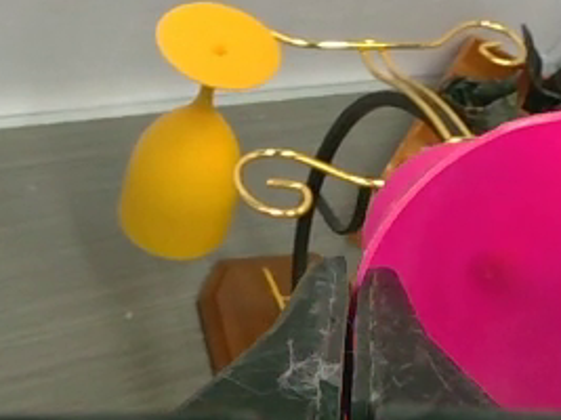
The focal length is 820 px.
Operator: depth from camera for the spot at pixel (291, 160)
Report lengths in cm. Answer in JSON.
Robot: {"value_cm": 81.5}
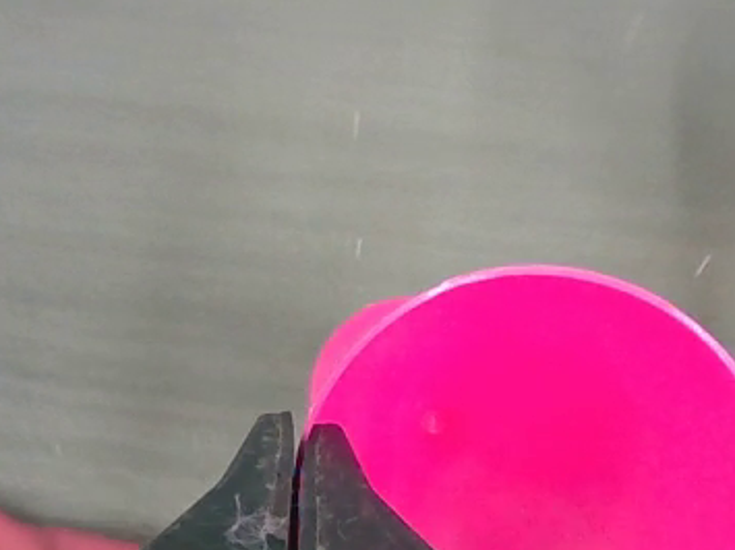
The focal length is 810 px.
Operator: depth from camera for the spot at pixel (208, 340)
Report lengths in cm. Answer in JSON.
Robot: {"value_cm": 41.5}
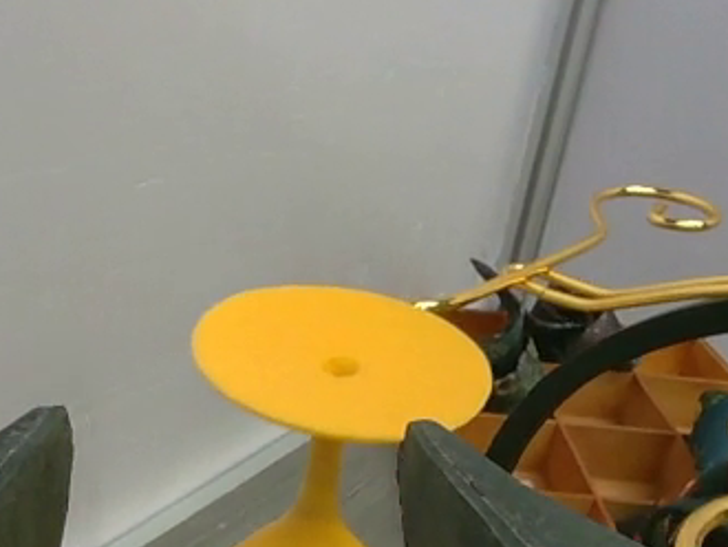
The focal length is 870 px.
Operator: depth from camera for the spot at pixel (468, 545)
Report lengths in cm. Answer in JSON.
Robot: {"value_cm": 10.5}
